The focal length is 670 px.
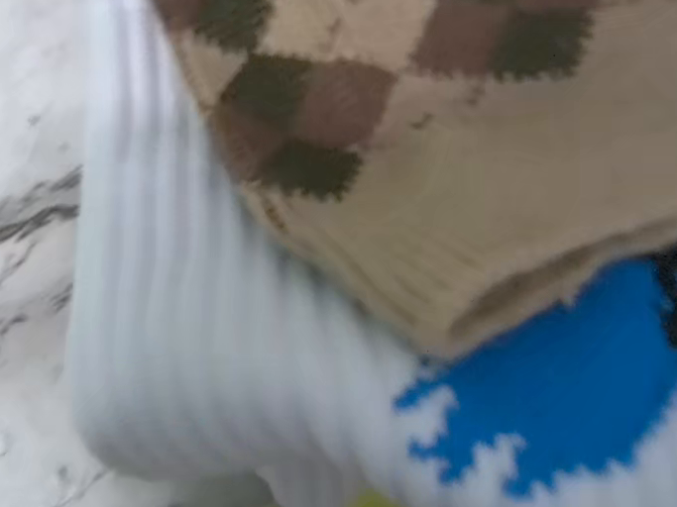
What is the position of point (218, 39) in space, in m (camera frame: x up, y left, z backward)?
(0.034, 0.021, -0.110)

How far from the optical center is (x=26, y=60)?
4.92 inches

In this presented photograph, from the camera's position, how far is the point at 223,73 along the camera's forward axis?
0.110 metres

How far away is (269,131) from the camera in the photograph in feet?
0.355

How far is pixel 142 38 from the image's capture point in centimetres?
11.8

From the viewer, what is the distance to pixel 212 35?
4.35 inches

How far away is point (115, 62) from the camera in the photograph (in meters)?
0.119

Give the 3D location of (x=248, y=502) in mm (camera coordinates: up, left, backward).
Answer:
(-42, 17, -120)

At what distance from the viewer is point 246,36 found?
109 millimetres

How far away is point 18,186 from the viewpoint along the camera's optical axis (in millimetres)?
124

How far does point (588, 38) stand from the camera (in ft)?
0.339
